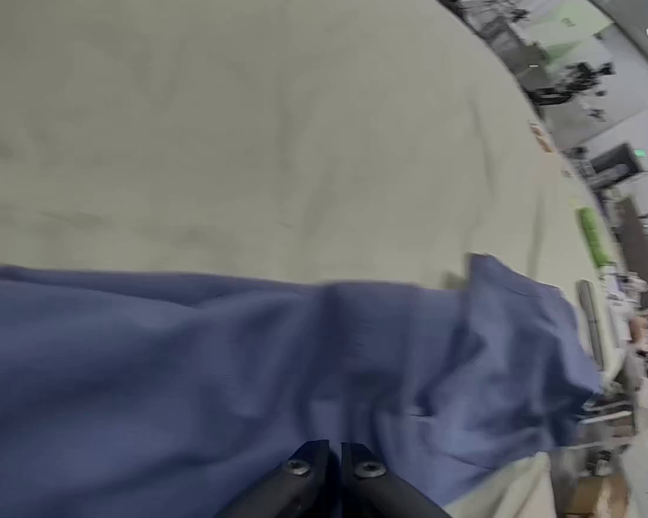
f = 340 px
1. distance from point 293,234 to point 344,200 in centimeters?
about 4.6 centimetres
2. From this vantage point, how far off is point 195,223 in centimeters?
about 14.6 centimetres
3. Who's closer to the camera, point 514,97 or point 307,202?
point 307,202
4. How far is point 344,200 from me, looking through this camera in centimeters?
about 20.5 centimetres
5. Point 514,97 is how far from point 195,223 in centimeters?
about 97.7 centimetres
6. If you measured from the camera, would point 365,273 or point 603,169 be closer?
point 365,273
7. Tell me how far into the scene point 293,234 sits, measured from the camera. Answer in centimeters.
about 17.7 centimetres
